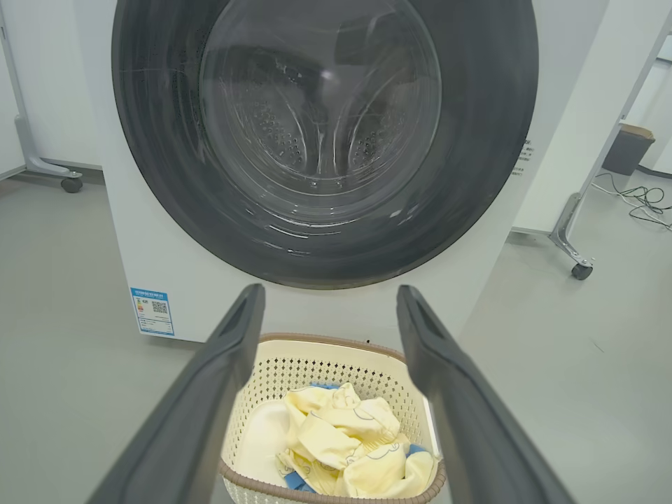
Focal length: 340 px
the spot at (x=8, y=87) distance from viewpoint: 0.953 m
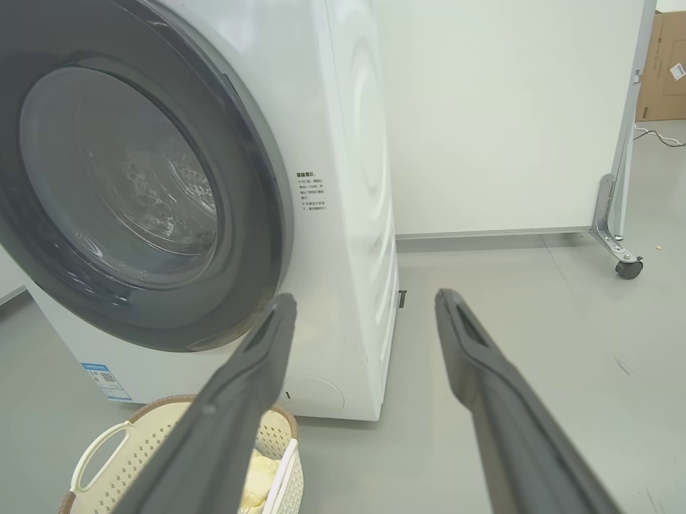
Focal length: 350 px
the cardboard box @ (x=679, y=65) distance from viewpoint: 2.108 m
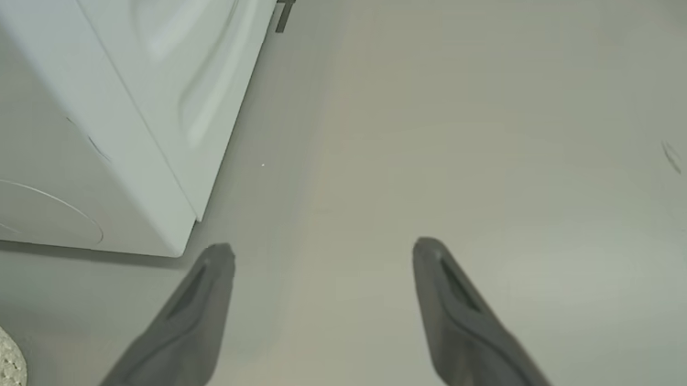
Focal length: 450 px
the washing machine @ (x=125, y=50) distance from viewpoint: 0.280 m
